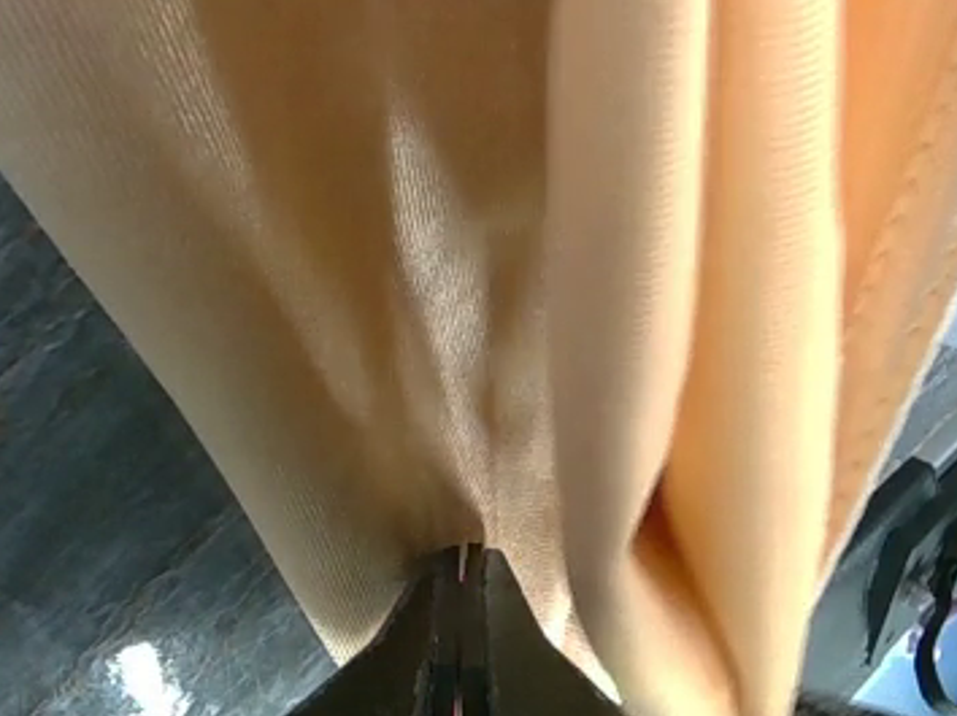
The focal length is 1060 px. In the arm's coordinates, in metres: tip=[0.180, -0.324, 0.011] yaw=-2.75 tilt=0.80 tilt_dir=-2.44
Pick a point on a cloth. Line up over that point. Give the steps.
Cloth: pixel (531, 158)
Going straight down, the gripper lands at: (442, 564)
Error right in the picture ≈ 0.011 m
Error up in the picture ≈ 0.059 m
Picture right, in the arm's axes = (cos(yaw), sin(yaw)) = (cos(-2.75), sin(-2.75)) = (-0.924, -0.382)
Picture up, in the arm's axes = (-sin(yaw), cos(yaw)) = (0.382, -0.924)
Move = error right × picture right + error up × picture up = 0.011 × (-0.924, -0.382) + 0.059 × (0.382, -0.924) = (0.012, -0.059) m
New position = tip + move = (0.180, -0.324) + (0.012, -0.059) = (0.192, -0.383) m
Length of the move = √(0.012² + (-0.059)²) = 0.060 m
Already lined up (within 0.02 m)? 0.060 ≥ 0.02, so no
